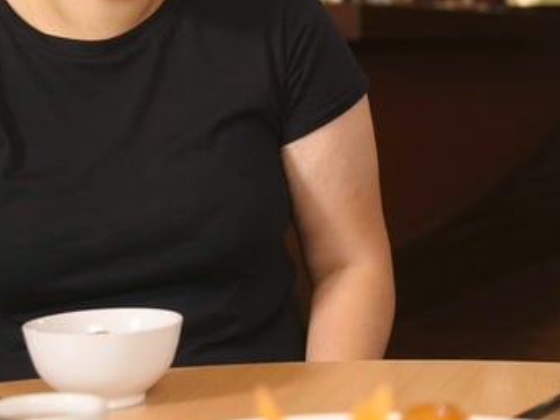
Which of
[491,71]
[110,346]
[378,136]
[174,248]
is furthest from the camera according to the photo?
[491,71]

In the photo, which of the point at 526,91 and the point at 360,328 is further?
the point at 526,91

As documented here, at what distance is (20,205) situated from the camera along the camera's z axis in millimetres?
1854

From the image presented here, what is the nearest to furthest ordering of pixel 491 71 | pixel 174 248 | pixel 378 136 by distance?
pixel 174 248, pixel 378 136, pixel 491 71

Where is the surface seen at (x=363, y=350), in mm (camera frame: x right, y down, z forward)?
(103, 171, 1995)

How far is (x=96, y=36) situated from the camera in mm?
1940

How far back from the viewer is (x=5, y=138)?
1869mm

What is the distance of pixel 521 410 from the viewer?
1.29m

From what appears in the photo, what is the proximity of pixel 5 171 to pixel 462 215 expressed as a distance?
16.4ft

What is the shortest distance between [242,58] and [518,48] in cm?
538

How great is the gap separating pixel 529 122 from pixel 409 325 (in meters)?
1.65

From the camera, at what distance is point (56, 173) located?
187 centimetres

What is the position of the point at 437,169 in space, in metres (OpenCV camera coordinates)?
(0.61, -0.15, 6.26)

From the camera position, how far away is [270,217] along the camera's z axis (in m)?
1.93

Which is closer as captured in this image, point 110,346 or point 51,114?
point 110,346

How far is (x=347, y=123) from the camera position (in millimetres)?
2006

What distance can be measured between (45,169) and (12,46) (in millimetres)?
167

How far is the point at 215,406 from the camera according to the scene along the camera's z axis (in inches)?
53.7

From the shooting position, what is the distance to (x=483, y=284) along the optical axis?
7021 mm

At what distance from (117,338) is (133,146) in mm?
617

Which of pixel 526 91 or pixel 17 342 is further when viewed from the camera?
pixel 526 91

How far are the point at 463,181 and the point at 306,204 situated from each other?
4.58m

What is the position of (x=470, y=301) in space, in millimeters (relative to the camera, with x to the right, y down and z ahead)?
(778, 374, 6629)
